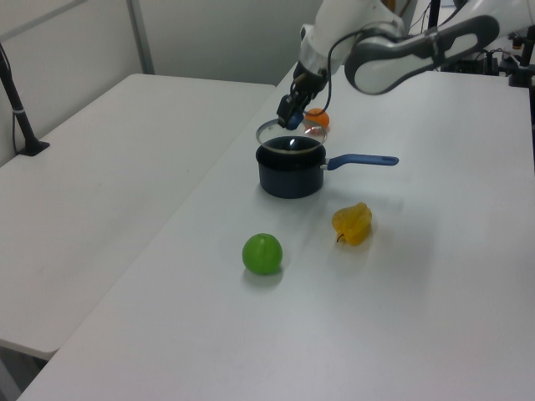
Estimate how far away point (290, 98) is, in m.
1.08
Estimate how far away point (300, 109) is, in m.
1.19
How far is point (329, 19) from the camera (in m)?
0.93
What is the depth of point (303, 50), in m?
1.02
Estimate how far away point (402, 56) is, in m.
0.87
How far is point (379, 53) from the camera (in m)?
0.88
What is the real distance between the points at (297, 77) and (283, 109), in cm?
7.5
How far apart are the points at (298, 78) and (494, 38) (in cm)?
38.2
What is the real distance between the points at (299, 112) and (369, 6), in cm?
33.8
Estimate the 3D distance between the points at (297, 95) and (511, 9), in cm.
42.9
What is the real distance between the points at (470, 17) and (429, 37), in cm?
6.7
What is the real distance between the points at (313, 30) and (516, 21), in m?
0.35
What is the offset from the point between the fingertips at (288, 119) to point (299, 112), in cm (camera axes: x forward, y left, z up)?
1.0, -2.6, 1.7
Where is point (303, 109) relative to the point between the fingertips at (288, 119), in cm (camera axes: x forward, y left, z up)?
-0.2, -3.3, 2.3
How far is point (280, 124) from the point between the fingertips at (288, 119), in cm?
4.3
